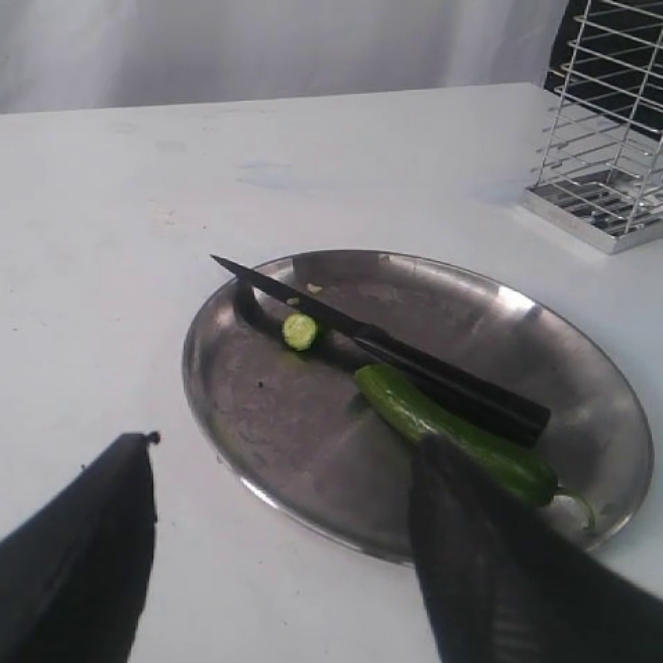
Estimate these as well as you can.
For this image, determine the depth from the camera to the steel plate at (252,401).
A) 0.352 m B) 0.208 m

A

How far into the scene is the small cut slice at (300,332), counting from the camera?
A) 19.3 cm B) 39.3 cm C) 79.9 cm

B

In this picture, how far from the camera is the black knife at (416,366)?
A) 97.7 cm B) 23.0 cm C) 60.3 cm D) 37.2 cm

D

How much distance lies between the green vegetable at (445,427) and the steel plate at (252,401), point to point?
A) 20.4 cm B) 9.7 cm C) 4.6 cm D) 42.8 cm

B

